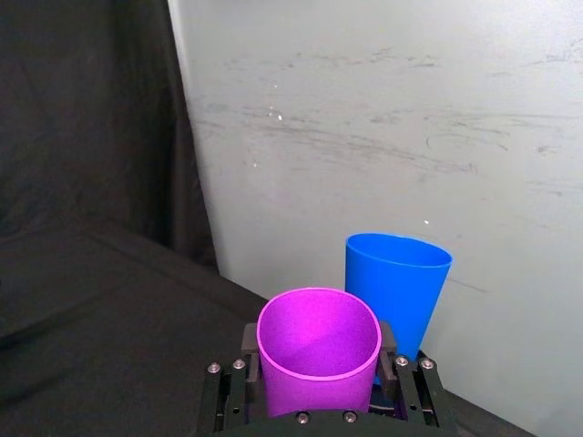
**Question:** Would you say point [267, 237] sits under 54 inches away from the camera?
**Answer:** yes

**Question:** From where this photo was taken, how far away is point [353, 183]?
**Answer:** about 25.7 inches

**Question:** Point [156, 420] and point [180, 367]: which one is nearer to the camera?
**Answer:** point [156, 420]

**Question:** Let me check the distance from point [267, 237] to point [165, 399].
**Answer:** about 22.0 inches

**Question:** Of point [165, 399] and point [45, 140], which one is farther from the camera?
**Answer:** point [45, 140]

